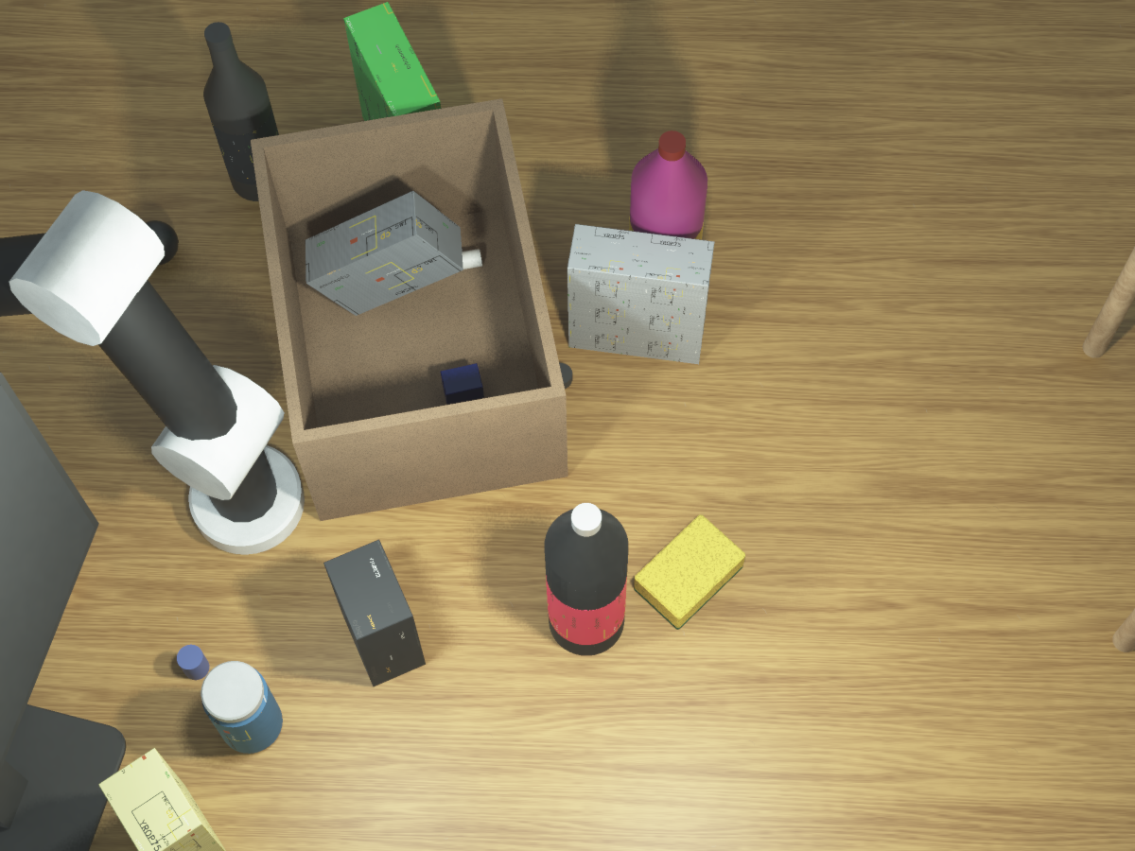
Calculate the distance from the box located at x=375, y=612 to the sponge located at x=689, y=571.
0.38 m.
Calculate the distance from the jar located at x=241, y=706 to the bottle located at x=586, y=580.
0.39 m.
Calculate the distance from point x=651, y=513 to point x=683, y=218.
0.35 m.
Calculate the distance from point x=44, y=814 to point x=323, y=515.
0.45 m.
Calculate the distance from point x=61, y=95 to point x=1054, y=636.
1.45 m.
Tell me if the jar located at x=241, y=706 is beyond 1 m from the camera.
Yes.
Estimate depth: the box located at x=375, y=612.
1.91 m.
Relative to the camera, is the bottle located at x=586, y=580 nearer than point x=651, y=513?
Yes.
